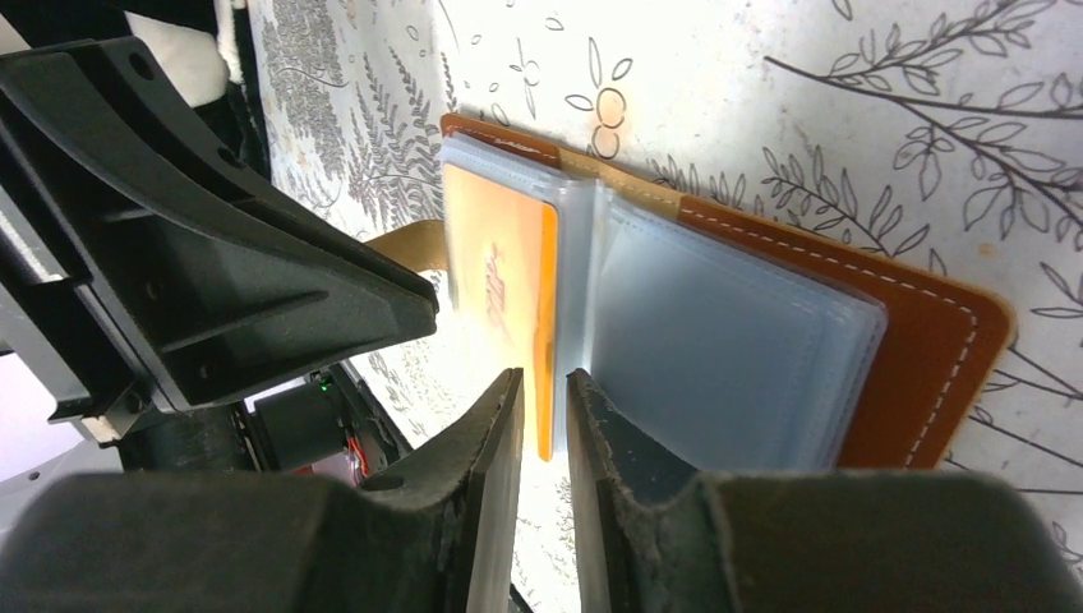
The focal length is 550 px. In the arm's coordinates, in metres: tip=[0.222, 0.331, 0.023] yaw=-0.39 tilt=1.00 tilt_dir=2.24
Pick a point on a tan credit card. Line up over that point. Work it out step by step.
Tan credit card: at (502, 222)
Where the gripper would land: (559, 374)
Error right in the image ≈ -0.024 m
Error up in the image ≈ 0.038 m
Image right, in the arm's axes = (cos(yaw), sin(yaw)) = (cos(-0.39), sin(-0.39)) = (0.925, -0.380)
Image up, in the arm's axes = (-sin(yaw), cos(yaw)) = (0.380, 0.925)
Move = error right * image right + error up * image up = -0.024 * (0.925, -0.380) + 0.038 * (0.380, 0.925) = (-0.008, 0.044) m
New position = tip + move = (0.222, 0.331) + (-0.008, 0.044) = (0.214, 0.375) m
Length of the move = sqrt((-0.008)^2 + 0.044^2) = 0.045 m
Lined up to begin with (within 0.02 m)? 0.045 >= 0.02, so no
